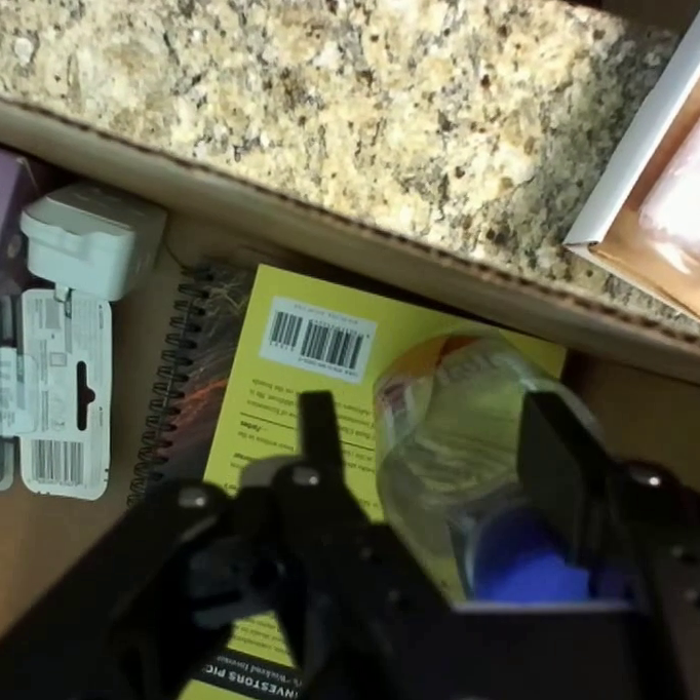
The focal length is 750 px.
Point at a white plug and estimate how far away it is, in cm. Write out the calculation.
Position in the image: (94, 229)
Endpoints: (20, 222), (154, 261)
Span in pixels = √((154 - 20)² + (261 - 222)²) = 140 px
Physical span ≈ 6.1 cm
Depth = focal length · physical span / span in pixels = 750 · 6.1 / 140 = 32.7 cm
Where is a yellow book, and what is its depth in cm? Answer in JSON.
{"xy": [327, 332], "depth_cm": 32.7}
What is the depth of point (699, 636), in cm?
8.2
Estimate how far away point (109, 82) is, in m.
0.365
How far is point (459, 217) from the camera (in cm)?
36.2
